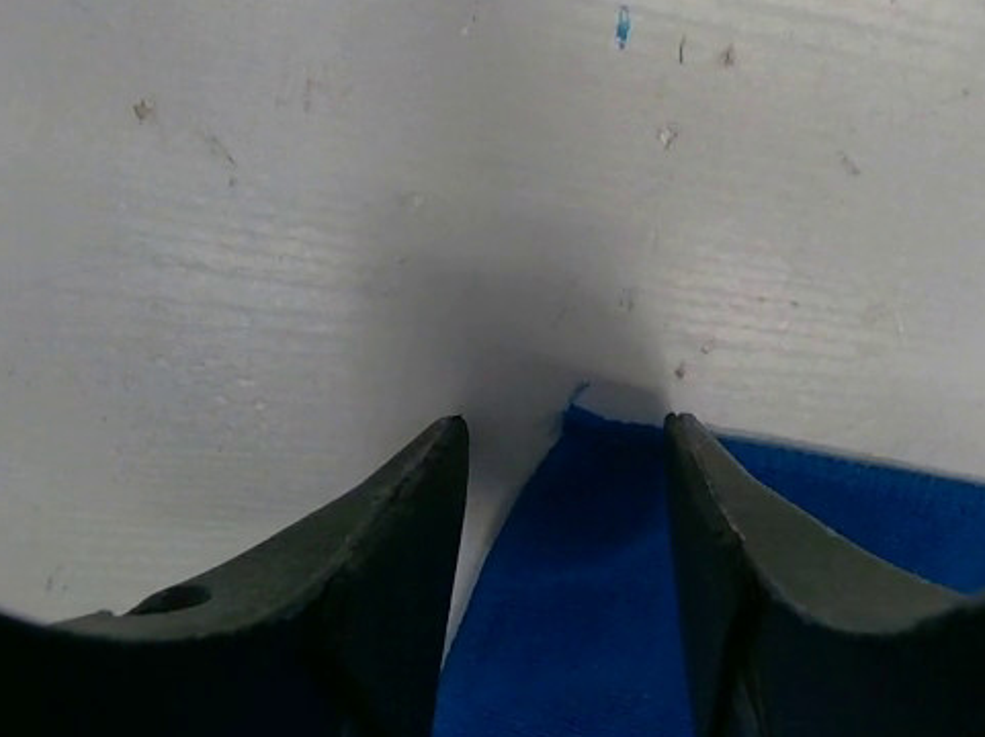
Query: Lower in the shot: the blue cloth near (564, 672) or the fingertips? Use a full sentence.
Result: In the shot, the blue cloth near (564, 672) appears lower than the fingertips.
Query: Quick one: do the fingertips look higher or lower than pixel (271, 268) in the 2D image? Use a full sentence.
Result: In the 2D image, the fingertips appear lower than pixel (271, 268).
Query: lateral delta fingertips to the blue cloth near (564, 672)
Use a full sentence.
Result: The lateral offset of the blue cloth from the gripper fingertips is 0.2 centimeters left.
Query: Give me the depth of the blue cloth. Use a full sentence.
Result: The camera is separated from the blue cloth by 17.2 centimeters.
